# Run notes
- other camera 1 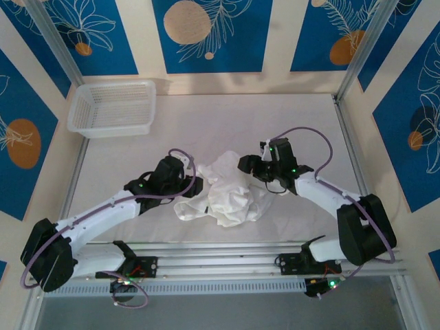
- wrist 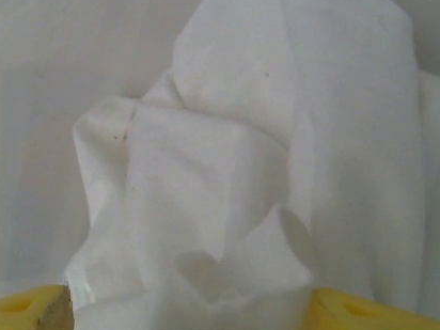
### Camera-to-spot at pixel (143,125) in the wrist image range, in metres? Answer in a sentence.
Its depth is about 0.200 m.

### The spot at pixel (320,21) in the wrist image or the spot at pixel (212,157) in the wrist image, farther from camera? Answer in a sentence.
The spot at pixel (212,157) in the wrist image is further.

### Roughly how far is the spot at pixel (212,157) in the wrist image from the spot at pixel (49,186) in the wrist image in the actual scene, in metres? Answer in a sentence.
They're about 0.222 m apart.

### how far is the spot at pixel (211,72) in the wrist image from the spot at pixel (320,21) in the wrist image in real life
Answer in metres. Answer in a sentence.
It's about 0.067 m.

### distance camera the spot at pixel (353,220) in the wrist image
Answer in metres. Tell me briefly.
Looks like 0.124 m.

